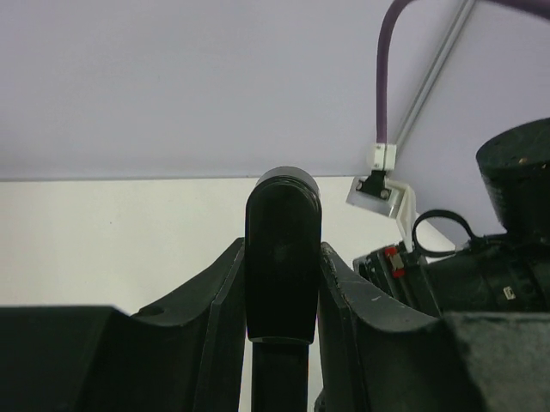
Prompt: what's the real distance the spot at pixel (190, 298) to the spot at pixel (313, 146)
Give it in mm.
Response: 777 millimetres

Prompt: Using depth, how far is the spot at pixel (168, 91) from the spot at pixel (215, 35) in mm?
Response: About 128 millimetres, straight-line.

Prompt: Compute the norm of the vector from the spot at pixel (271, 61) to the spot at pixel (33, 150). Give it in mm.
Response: Around 451 millimetres.

